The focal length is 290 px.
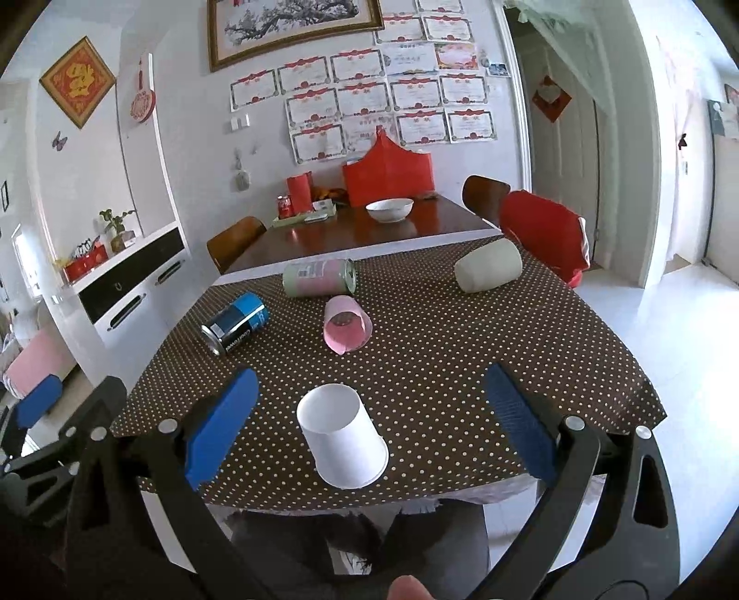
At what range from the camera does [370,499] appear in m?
0.221

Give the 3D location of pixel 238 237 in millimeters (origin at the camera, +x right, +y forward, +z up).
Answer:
(-568, 1118, 226)

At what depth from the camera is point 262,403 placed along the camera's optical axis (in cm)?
33.7

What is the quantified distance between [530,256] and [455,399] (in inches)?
16.63

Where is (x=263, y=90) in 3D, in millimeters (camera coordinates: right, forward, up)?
(-575, 1179, 1070)

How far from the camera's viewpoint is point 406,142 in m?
1.340

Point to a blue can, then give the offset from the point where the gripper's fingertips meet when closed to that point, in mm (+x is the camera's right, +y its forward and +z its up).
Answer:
(234, 323), offset (-226, 303, -19)

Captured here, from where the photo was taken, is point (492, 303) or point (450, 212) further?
point (450, 212)

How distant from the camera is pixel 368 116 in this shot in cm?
127.5

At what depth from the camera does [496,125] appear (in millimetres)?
1262

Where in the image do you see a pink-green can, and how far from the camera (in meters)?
[318, 276], 0.538 meters

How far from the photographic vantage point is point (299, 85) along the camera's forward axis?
1180 mm

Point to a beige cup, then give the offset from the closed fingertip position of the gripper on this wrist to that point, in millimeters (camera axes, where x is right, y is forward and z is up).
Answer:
[489,267], offset (201, 327, 74)

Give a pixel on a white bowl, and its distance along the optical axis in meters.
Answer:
(390, 210), 0.939 meters

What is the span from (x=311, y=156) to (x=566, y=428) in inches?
61.16

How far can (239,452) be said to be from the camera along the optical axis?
0.268 metres

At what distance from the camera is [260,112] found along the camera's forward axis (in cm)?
124.2

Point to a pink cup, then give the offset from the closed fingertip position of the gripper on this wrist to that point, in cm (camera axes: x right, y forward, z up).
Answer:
[346, 325], offset (-3.6, 28.1, -1.5)

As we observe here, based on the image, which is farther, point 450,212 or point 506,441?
point 450,212

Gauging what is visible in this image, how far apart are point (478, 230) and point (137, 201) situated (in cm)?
204.0

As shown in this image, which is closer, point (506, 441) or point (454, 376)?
point (506, 441)

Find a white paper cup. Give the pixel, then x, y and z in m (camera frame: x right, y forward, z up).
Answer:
[345, 445], at (-0.020, 0.202, -0.124)

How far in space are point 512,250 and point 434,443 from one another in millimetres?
349
